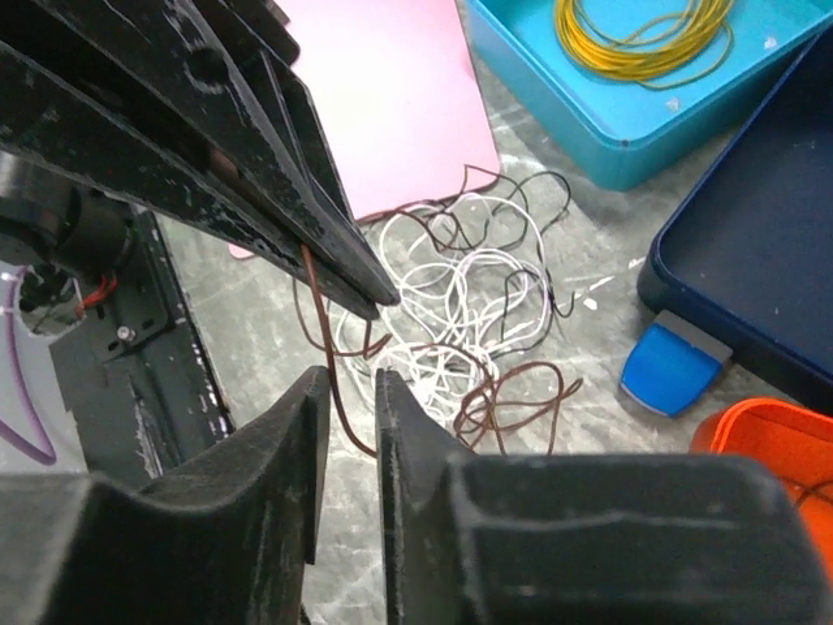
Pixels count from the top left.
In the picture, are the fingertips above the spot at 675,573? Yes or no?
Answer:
Yes.
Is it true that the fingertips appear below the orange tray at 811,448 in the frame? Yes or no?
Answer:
No.
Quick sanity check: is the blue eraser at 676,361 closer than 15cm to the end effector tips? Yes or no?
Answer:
No.
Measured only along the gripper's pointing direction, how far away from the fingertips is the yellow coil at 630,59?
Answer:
~29.9cm.
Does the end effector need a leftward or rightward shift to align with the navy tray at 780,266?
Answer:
Right.
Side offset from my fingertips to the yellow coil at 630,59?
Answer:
Right: 18.1cm.
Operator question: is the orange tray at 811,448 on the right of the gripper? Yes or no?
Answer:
Yes.
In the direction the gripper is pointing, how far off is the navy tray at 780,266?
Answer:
~15.3cm.
